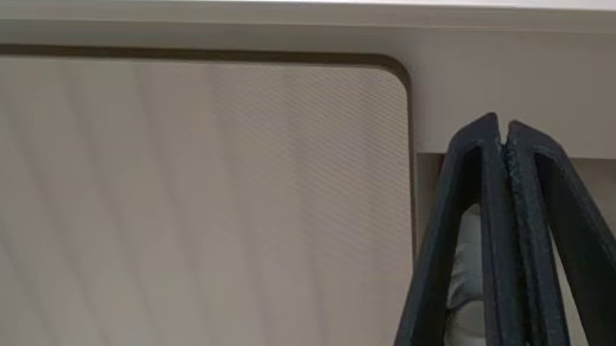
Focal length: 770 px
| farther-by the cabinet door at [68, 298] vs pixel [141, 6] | 16.2 centimeters |
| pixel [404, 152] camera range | 47.0 centimeters |
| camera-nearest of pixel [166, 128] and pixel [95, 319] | pixel [166, 128] |
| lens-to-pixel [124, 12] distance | 45.5 centimeters |
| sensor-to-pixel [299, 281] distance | 55.8 centimeters |
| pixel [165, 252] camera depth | 56.3 centimeters |
